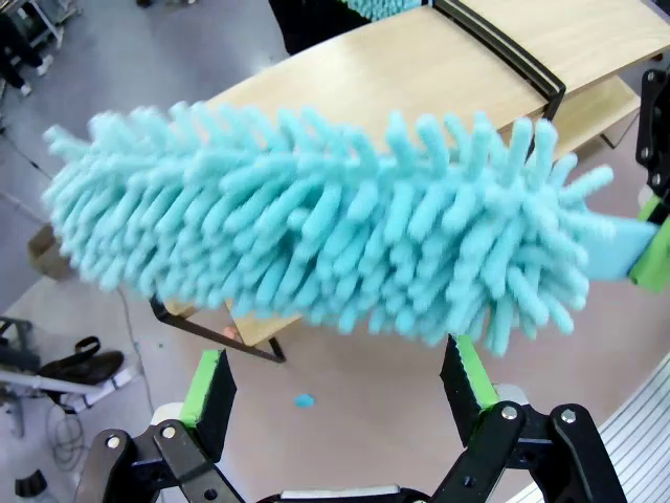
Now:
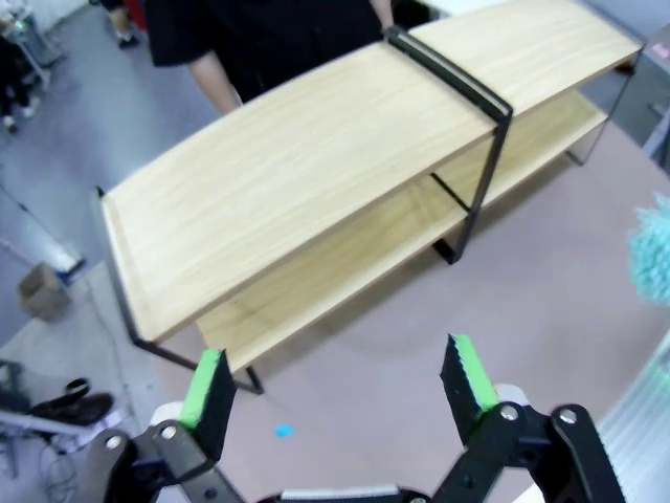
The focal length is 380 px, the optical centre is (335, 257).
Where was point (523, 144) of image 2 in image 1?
[561, 120]
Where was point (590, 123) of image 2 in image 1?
[629, 106]
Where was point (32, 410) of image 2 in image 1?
[41, 370]
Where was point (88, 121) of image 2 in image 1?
[102, 77]
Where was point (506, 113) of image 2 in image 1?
[558, 90]
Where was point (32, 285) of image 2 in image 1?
[42, 243]
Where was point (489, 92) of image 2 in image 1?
[540, 67]
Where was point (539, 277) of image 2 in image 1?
hidden
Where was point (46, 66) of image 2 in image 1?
[59, 24]
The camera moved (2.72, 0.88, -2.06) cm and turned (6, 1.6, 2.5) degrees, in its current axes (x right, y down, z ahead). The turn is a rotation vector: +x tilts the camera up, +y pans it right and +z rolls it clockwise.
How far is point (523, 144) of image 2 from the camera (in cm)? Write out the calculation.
In image 1: (561, 120)
Lens distortion: too large to triangulate
Estimated depth: about 56.0 cm
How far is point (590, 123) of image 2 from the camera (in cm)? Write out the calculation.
In image 1: (629, 106)
Lens distortion: too large to triangulate
Estimated depth: about 56.8 cm
